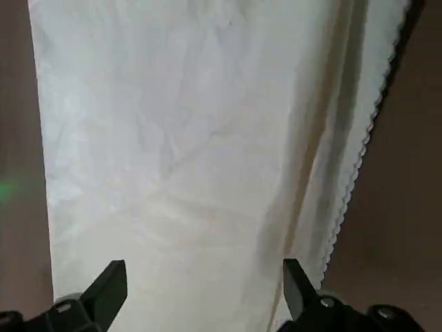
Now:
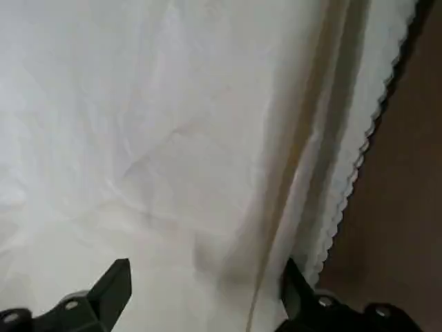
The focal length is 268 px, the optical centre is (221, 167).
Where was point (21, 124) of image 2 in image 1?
[80, 131]
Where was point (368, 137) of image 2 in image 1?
[369, 132]
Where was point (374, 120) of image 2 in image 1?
[373, 118]
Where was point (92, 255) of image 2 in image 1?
[139, 241]
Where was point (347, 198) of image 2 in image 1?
[354, 181]
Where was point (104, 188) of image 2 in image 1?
[151, 183]
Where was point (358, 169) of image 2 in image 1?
[362, 157]
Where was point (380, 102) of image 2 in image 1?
[376, 105]
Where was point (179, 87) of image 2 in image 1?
[217, 97]
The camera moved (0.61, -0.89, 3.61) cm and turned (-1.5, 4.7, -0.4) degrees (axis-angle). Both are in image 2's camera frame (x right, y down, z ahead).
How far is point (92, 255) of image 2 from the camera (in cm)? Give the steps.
Same point in image 1: (139, 241)
Lens distortion: small
Corrected for the turn = (139, 241) rotated by (1.5, -4.7, 0.4) degrees = (114, 235)
Shift in x = 114 − 92 = 22 px
Pixels from centre = 114 − 221 = -107 px
Depth = (focal length × move right − pixels from centre × move ahead) ÷ shift = (268 × 0.61 − (-107) × 3.61) ÷ 22 = (163.48 − (-386.27)) ÷ 22 = 549.75 ÷ 22 = 25.0 cm
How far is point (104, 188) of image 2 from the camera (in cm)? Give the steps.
Same point in image 1: (151, 183)
Lens distortion: small
Corrected for the turn = (151, 183) rotated by (1.5, -4.7, 0.4) degrees = (127, 176)
Shift in x = 127 − 104 = 23 px
Pixels from centre = 127 − 221 = -94 px
Depth = (focal length × move right − pixels from centre × move ahead) ÷ shift = (268 × 0.61 − (-94) × 3.61) ÷ 23 = (163.48 − (-339.34)) ÷ 23 = 502.82 ÷ 23 = 21.9 cm
